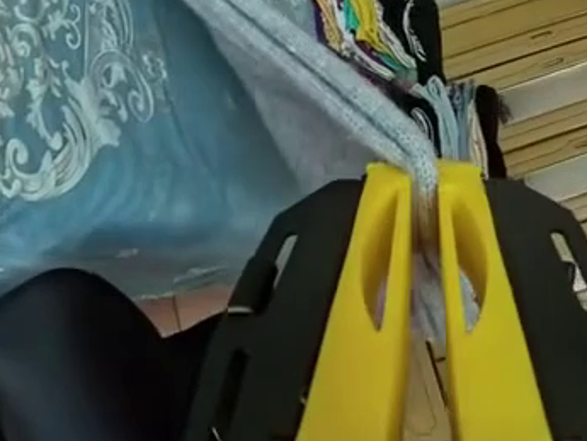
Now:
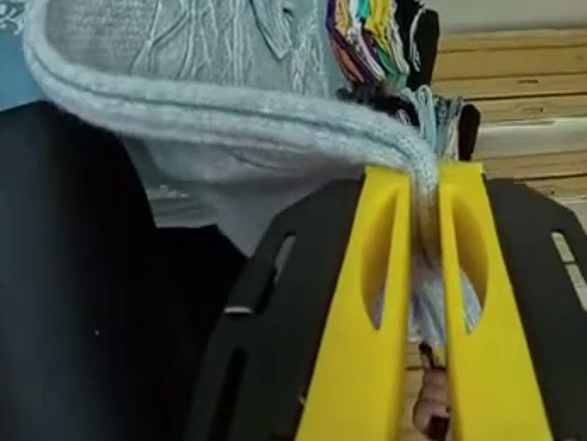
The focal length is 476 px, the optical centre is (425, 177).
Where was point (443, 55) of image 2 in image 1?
[450, 30]
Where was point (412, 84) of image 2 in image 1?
[422, 77]
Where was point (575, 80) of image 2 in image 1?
out of view
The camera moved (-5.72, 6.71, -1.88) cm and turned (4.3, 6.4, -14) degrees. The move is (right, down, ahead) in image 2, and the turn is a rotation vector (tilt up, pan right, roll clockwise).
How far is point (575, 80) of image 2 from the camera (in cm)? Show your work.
Match in image 1: out of view, so can't triangulate
Depth by eye ≈ 186.2 cm
